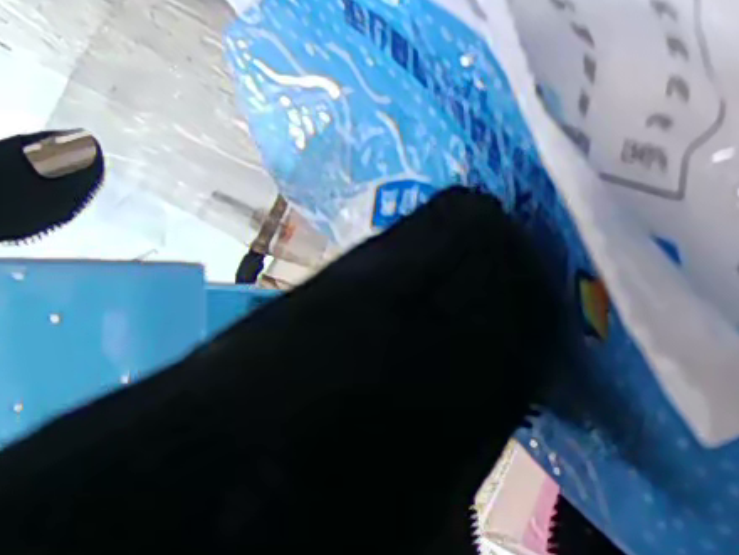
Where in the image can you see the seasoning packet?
[560, 76]

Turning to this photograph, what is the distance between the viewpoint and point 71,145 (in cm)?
23.5

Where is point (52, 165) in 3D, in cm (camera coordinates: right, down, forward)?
(-6.8, -2.3, 23.1)

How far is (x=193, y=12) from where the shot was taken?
0.30 meters

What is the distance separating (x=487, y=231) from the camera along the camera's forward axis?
92mm

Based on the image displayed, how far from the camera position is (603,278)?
3.37 inches

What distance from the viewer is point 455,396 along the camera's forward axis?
81 mm

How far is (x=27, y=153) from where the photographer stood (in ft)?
0.76

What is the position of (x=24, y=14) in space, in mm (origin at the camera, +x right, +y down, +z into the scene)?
(-129, -99, 413)

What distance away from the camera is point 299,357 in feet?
0.25

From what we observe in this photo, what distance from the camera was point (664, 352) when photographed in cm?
8.2
